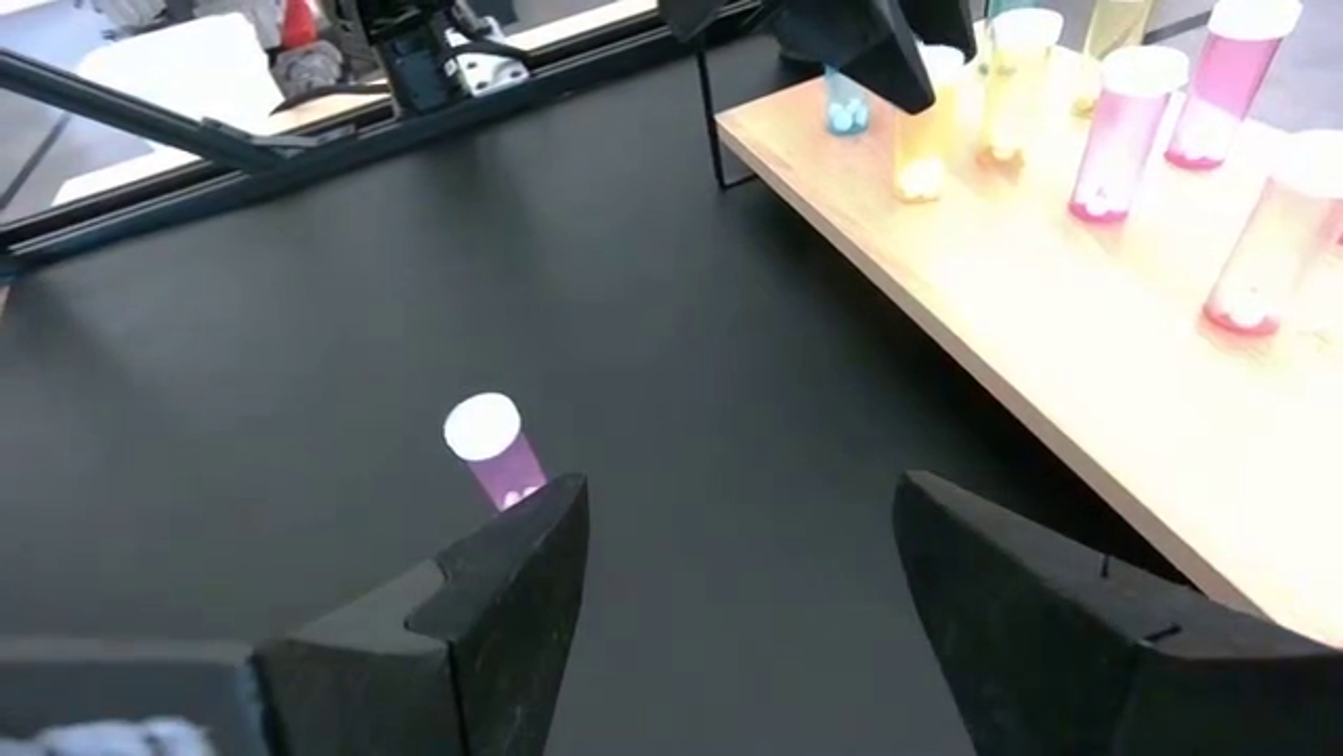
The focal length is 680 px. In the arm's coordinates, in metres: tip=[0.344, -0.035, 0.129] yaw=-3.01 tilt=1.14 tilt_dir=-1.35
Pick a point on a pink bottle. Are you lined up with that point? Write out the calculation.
Pink bottle: at (1144, 72)
Going straight down, the gripper lands at: (799, 752)
Gap right in the picture ≈ 0.157 m
Gap up in the picture ≈ 0.188 m
Picture right, in the arm's axes = (cos(yaw), sin(yaw)) = (cos(-3.01), sin(-3.01)) = (-0.991, -0.131)
Picture up, in the arm's axes = (-sin(yaw), cos(yaw)) = (0.131, -0.991)
Move = gap right × picture right + gap up × picture up = 0.157 × (-0.991, -0.131) + 0.188 × (0.131, -0.991) = (-0.131, -0.207) m
Goal = tip + move = (0.344, -0.035) + (-0.131, -0.207) = (0.213, -0.242) m
Length of the move = √((-0.131)² + (-0.207)²) = 0.245 m
Lined up (within 0.02 m)? 0.245 ≥ 0.02, so no
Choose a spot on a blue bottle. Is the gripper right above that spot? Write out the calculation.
Blue bottle: at (855, 116)
Going straight down, the gripper lands at: (799, 752)
Gap right in the picture ≈ 0.070 m
Gap up in the picture ≈ 0.285 m
Picture right, in the arm's axes = (cos(yaw), sin(yaw)) = (cos(-3.01), sin(-3.01)) = (-0.991, -0.131)
Picture up, in the arm's axes = (-sin(yaw), cos(yaw)) = (0.131, -0.991)
Move = gap right × picture right + gap up × picture up = 0.070 × (-0.991, -0.131) + 0.285 × (0.131, -0.991) = (-0.032, -0.292) m
Goal = tip + move = (0.344, -0.035) + (-0.032, -0.292) = (0.312, -0.327) m
Length of the move = √((-0.032)² + (-0.292)²) = 0.294 m
Lined up (within 0.02 m)? 0.294 ≥ 0.02, so no
